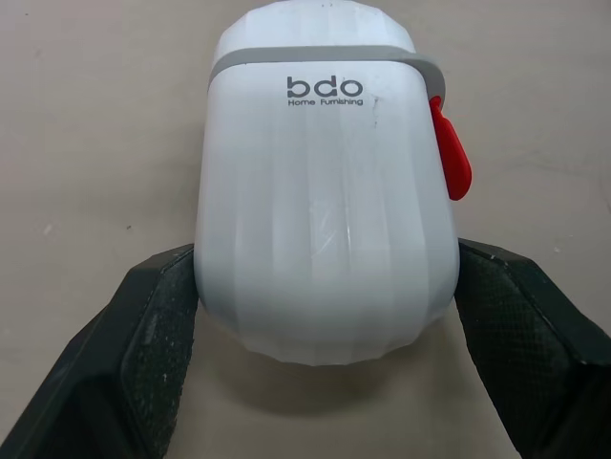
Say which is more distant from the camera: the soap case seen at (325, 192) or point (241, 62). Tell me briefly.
Looks like point (241, 62).
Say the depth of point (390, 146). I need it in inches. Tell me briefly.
Somewhere near 3.5 inches.
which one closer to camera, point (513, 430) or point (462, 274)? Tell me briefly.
Point (513, 430), I think.
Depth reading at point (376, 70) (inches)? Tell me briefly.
3.9 inches.
